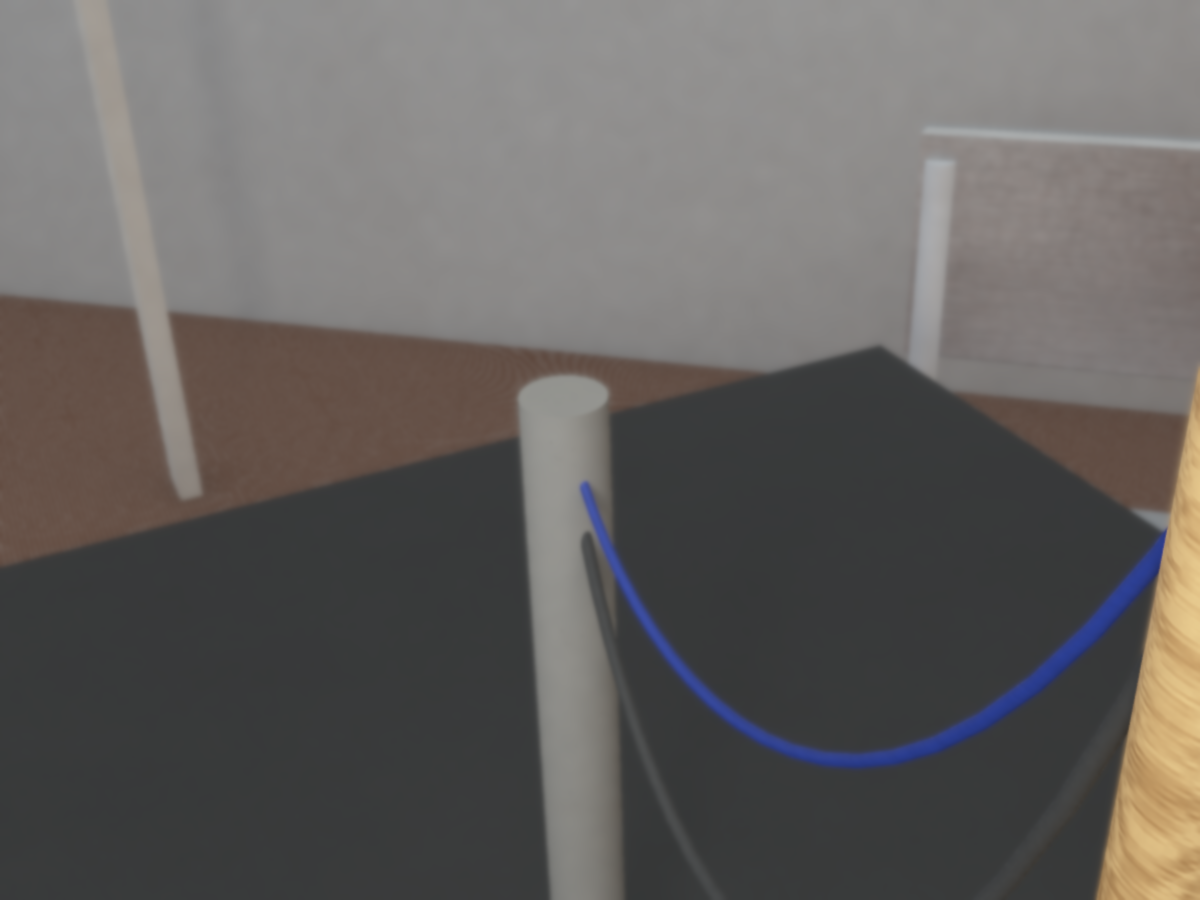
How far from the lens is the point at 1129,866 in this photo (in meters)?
0.22

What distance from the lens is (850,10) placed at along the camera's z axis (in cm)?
243.3

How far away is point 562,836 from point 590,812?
1.6 cm

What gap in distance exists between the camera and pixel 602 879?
0.52m

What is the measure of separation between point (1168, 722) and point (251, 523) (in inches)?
30.46

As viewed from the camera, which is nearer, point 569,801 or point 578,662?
point 578,662

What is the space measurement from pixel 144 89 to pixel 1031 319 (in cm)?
206.0

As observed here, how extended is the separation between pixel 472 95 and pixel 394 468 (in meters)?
1.86

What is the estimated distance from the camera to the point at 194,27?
279.3cm

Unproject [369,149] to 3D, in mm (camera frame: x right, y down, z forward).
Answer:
(-443, -577, 2814)

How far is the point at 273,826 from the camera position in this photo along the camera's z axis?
0.69m

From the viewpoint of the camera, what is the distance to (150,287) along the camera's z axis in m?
2.27

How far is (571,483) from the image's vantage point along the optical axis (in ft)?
1.43

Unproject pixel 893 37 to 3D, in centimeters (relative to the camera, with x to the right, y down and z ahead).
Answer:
(48.8, -68.5, 243.5)

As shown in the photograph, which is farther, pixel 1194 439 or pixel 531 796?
pixel 531 796

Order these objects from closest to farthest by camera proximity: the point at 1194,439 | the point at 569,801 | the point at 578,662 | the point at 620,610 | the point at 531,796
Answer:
1. the point at 1194,439
2. the point at 578,662
3. the point at 569,801
4. the point at 531,796
5. the point at 620,610

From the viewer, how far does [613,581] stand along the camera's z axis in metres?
0.47

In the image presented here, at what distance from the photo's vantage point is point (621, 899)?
1.745 ft

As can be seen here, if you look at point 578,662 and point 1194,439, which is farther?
point 578,662

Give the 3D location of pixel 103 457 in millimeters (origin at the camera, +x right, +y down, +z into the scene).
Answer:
(-880, 13, 2597)

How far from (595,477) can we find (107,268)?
291.9 centimetres

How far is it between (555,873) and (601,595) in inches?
5.15

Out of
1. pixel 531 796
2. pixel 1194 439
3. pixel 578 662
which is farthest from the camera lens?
pixel 531 796
